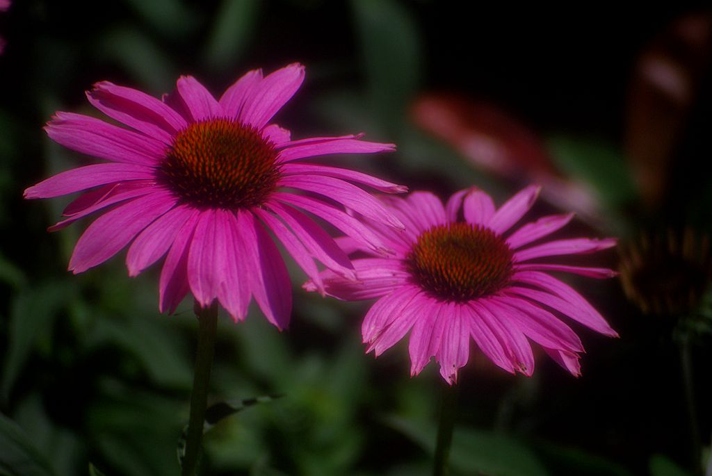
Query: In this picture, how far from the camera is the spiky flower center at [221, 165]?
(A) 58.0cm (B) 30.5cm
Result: B
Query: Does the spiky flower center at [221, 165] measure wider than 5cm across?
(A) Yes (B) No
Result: B
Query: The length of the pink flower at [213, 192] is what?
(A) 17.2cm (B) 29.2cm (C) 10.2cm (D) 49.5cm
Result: C
